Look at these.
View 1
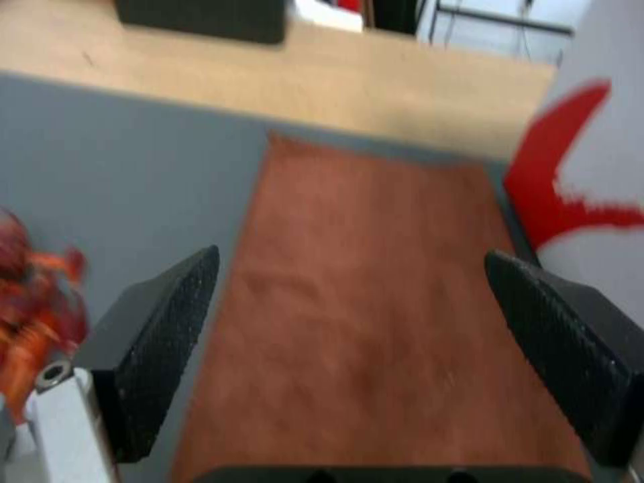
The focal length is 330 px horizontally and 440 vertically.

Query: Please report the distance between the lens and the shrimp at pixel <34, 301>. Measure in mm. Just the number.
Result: 187
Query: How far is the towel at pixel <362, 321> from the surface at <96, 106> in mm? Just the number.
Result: 327
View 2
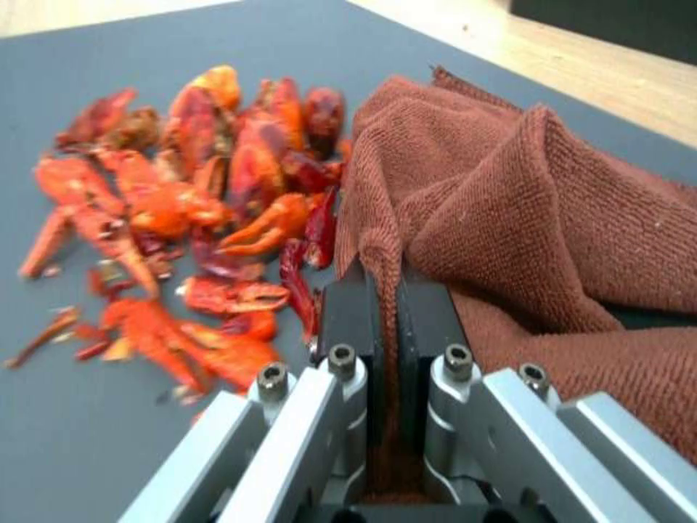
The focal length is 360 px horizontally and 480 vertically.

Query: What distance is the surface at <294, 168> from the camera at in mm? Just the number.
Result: 177
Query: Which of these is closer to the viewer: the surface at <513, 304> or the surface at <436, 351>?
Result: surface at <436, 351>
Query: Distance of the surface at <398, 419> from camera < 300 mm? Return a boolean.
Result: True
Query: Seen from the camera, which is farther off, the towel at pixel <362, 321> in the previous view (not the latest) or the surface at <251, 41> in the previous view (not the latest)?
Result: surface at <251, 41> in the previous view (not the latest)
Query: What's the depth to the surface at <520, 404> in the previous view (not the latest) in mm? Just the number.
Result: 183
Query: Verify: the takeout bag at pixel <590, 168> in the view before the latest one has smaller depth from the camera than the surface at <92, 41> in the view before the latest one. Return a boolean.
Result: True
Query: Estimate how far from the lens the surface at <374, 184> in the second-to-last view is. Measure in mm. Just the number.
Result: 291
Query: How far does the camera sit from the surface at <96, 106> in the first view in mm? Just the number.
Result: 338
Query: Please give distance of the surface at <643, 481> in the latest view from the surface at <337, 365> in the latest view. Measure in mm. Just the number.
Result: 60
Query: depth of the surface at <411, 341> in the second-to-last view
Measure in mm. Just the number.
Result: 203
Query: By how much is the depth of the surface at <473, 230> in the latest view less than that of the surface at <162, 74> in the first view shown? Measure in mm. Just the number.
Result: 269
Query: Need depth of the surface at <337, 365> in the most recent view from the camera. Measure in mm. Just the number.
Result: 86
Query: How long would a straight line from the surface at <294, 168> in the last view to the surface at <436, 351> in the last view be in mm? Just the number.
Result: 112
